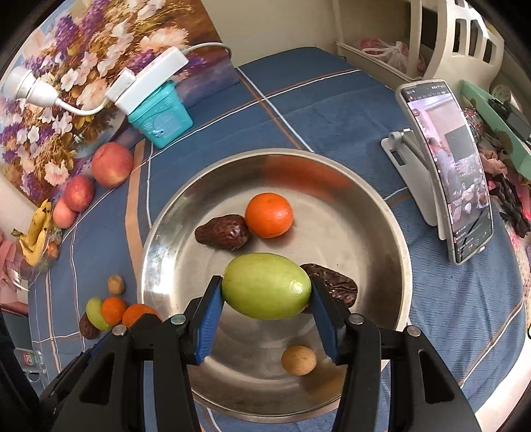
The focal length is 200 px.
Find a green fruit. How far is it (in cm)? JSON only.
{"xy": [262, 285], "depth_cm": 10.1}
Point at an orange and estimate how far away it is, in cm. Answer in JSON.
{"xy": [268, 213], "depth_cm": 15.7}
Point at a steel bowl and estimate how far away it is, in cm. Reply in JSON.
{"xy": [345, 230], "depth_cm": 16.4}
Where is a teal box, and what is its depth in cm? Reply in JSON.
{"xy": [161, 117], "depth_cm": 23.4}
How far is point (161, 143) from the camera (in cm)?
26.8
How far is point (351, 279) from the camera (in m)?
0.14
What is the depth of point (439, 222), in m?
0.12
